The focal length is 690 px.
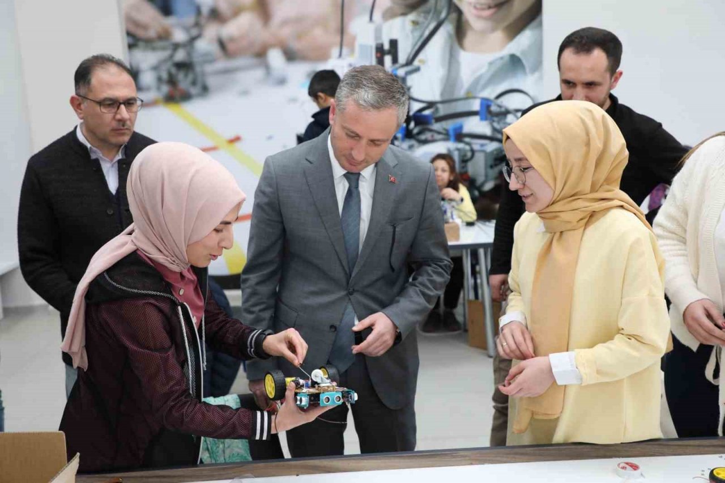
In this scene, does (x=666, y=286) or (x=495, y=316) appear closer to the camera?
(x=666, y=286)

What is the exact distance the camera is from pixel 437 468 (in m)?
1.55

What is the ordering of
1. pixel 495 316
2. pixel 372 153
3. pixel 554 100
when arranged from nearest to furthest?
pixel 372 153, pixel 554 100, pixel 495 316

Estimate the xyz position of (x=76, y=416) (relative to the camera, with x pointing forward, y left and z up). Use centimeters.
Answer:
(154, 64, -39)

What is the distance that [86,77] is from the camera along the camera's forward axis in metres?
2.46

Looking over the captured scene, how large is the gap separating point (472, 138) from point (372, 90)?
447 centimetres

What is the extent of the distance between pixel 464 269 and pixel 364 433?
10.9 feet

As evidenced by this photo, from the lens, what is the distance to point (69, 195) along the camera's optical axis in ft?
7.69

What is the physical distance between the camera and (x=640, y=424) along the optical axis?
1.63 metres

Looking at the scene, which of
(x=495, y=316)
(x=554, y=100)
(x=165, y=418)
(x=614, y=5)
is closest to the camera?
(x=165, y=418)

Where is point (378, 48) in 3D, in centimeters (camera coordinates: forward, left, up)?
(604, -14, 169)

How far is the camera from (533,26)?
601cm

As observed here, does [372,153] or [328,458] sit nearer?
[328,458]

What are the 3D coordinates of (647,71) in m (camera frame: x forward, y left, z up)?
(6.00, -2.48, 1.49)

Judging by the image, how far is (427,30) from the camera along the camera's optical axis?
237 inches

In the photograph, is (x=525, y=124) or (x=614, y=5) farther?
(x=614, y=5)

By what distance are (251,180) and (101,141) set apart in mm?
3738

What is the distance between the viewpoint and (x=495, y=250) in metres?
2.59

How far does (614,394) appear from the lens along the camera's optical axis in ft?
5.32

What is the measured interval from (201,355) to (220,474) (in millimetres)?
278

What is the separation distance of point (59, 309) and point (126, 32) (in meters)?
4.24

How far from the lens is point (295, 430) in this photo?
2117 millimetres

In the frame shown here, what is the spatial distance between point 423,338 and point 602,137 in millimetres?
3701
